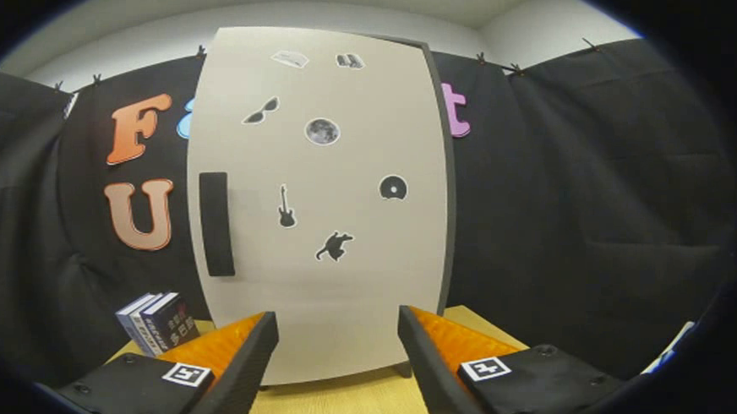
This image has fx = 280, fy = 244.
> Depth reading at the small white cabinet located at [329, 243], in mm?
about 373 millimetres
> Depth reading at the cabinet door located at [320, 201], in mm?
about 369 millimetres
> Depth reading at pixel [372, 135], in mm?
about 398 millimetres
